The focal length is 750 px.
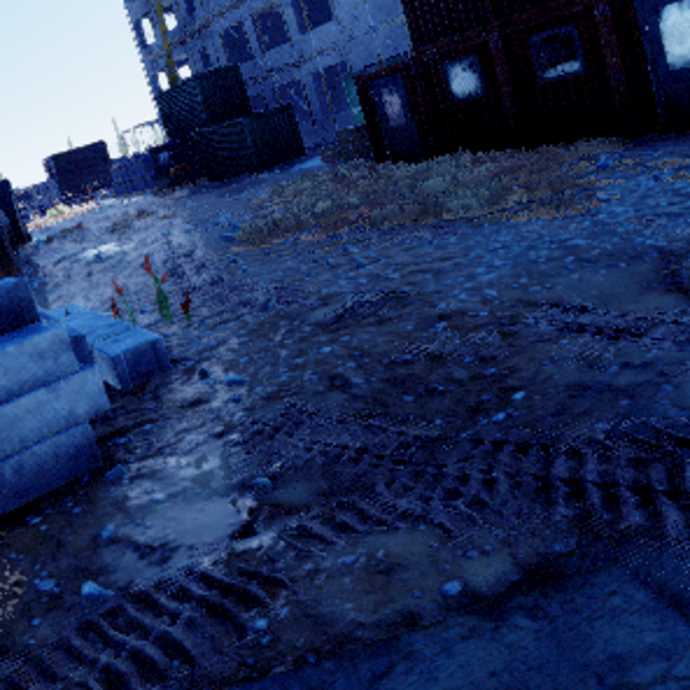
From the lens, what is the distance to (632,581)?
11.4ft

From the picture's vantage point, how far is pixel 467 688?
3.09 meters

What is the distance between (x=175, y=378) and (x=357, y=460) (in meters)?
3.00

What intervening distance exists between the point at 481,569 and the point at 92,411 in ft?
10.7

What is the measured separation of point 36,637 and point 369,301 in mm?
5118

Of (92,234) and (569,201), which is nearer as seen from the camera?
(569,201)

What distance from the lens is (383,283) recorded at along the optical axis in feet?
29.4

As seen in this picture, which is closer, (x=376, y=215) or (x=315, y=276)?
(x=315, y=276)

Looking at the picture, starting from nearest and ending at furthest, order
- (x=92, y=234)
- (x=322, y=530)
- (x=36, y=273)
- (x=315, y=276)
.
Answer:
(x=322, y=530) → (x=315, y=276) → (x=36, y=273) → (x=92, y=234)

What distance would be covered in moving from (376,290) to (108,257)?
11271 millimetres

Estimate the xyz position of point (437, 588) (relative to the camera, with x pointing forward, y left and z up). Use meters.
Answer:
(3.70, -0.36, -1.05)

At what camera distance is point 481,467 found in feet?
14.9

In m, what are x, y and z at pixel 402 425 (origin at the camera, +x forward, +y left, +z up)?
(5.71, -0.36, -0.54)

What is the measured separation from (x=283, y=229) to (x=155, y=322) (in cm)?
485

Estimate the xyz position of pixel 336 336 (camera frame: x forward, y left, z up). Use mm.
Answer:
(7457, 123, 116)

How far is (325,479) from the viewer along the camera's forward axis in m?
4.91

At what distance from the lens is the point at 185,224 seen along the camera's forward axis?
802 inches

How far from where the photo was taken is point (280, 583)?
394 centimetres

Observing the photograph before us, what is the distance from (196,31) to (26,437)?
4047 cm

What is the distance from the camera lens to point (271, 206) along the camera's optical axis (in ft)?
63.4

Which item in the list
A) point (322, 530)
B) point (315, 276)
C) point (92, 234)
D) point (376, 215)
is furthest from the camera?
point (92, 234)

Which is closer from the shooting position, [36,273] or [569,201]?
[569,201]

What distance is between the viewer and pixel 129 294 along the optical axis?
12469 mm
